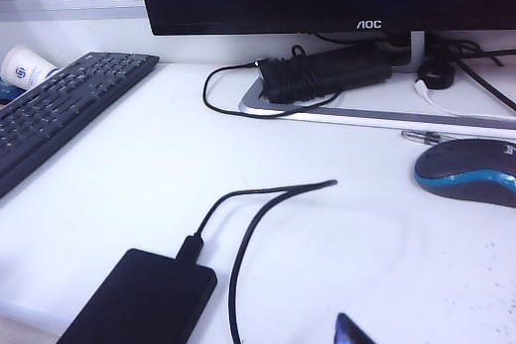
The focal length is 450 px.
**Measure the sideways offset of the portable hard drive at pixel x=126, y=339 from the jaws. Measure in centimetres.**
That's 4.5 centimetres to the left.

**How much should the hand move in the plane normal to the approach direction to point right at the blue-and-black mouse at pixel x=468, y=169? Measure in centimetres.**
The sideways and vertical offset from the gripper's axis to the blue-and-black mouse at pixel x=468, y=169 is 21.1 centimetres to the right and 12.0 centimetres down.

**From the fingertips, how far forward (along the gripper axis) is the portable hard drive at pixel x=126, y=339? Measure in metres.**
The portable hard drive at pixel x=126, y=339 is 0.124 metres ahead.

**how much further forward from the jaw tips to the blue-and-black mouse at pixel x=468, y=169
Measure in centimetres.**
23.5 centimetres along the approach axis.

